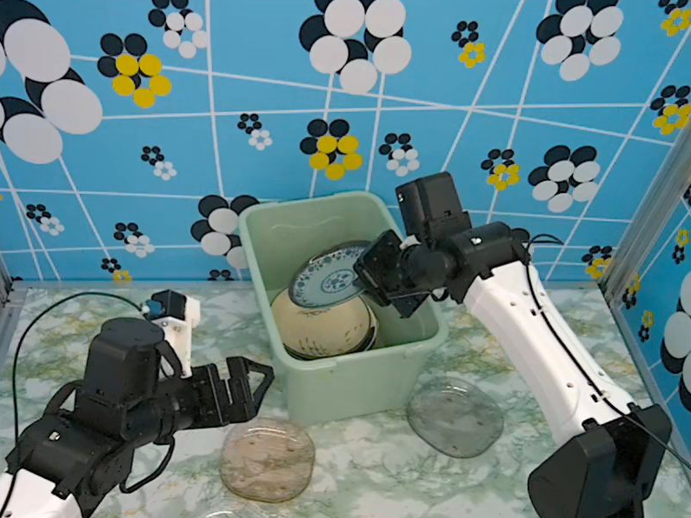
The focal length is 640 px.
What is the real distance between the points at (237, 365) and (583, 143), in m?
0.758
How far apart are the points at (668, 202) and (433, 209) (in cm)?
62.9
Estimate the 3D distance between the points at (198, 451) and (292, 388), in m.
0.182
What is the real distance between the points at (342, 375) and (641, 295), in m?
0.687
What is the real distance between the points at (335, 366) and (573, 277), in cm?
64.8
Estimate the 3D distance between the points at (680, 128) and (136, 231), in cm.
91.5
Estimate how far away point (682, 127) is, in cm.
100.2
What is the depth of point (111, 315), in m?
1.183
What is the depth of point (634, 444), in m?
0.586
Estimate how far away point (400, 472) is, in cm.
98.3
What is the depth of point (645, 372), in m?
1.159
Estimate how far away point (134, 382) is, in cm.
56.2
